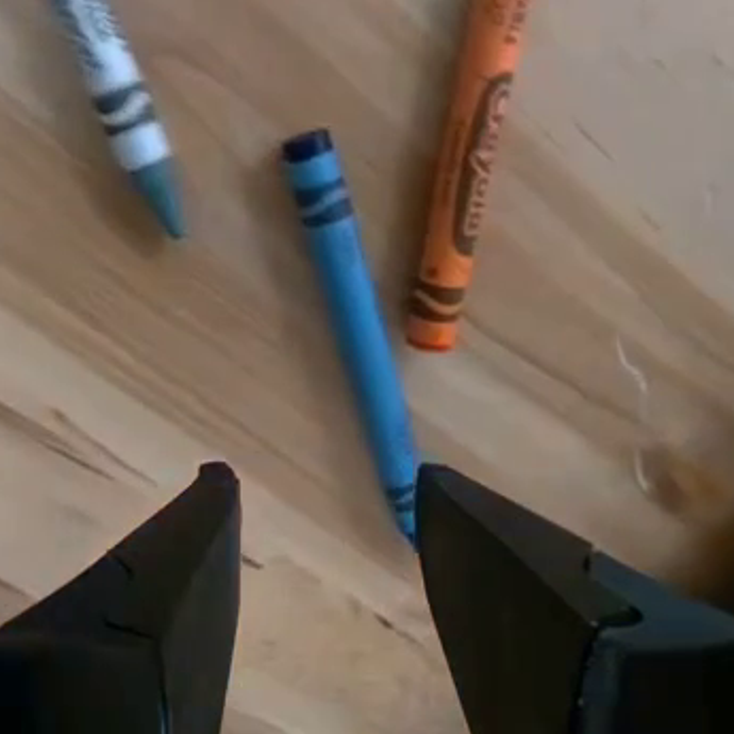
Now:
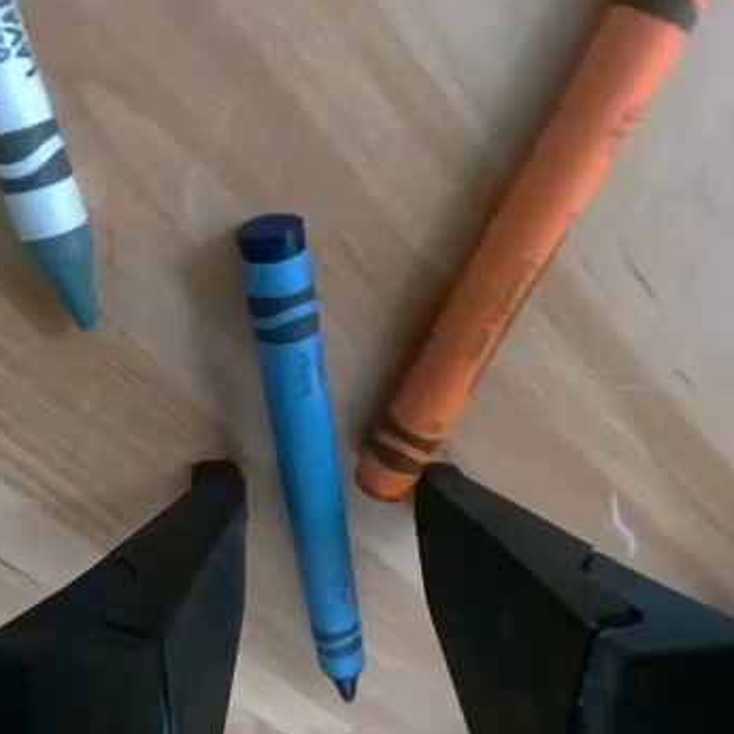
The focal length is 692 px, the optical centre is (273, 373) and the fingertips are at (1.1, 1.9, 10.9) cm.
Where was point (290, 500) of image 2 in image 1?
[348, 362]
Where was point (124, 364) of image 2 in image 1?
[203, 271]
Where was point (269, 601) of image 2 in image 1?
[339, 465]
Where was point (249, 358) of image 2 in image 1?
[300, 248]
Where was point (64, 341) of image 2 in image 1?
[158, 258]
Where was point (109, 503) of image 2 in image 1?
[204, 397]
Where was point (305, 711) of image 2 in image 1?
[389, 586]
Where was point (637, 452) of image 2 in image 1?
[626, 294]
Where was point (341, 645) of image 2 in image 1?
[410, 497]
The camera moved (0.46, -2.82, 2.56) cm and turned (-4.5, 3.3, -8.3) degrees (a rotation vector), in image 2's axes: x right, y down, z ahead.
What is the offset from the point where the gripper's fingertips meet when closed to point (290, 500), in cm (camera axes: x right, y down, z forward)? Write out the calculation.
In image 1: (348, 362)
Lens distortion: small
With the camera's turn undone = (348, 362) rotated by (4.5, -3.3, 8.3) degrees = (313, 316)
Disparity in y = 316 − 500 = -184 px
Pixels from centre = 316 − 373 = -57 px
Depth = (focal length × move down − pixels from centre × move ahead) ÷ disparity = (692 × (-2.82) − (-57) × 2.56) ÷ (-184) = (-1951.44 − (-145.92)) ÷ (-184) = -1805.52 ÷ (-184) = 9.8 cm
Right of the camera = (x − centre x) × depth ÷ focal length = (290 − 273) × 9.8 ÷ 692 = 0.2 cm
Down from the camera = (y − centre y) × depth ÷ focal length = (500 − 373) × 9.8 ÷ 692 = 1.8 cm
From the fingertips = (right, down, depth) − fingertips = (0.2, 1.8, 9.8) − (1.1, 1.9, 10.9) = (-0.9, -0.1, -1.1) cm
Between the fingers? yes
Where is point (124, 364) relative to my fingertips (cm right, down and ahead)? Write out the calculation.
In image 1: (203, 271)
Lens distortion: small
With the camera's turn undone = (203, 271) rotated by (4.5, -3.3, 8.3) degrees = (181, 202)
Disparity in y = 202 − 364 = -162 px
Pixels from centre = 202 − 373 = -171 px
Depth = (focal length × move down − pixels from centre × move ahead) ÷ disparity = (692 × (-2.82) − (-171) × 2.56) ÷ (-162) = (-1951.44 − (-437.76)) ÷ (-162) = -1513.68 ÷ (-162) = 9.3 cm
Right of the camera = (x − centre x) × depth ÷ focal length = (124 − 273) × 9.3 ÷ 692 = -2.0 cm
Down from the camera = (y − centre y) × depth ÷ focal length = (364 − 373) × 9.3 ÷ 692 = -0.1 cm
From the fingertips = (right, down, depth) − fingertips = (-2.0, -0.1, 9.3) − (1.1, 1.9, 10.9) = (-3.1, -2.0, -1.6) cm
Between the fingers? no
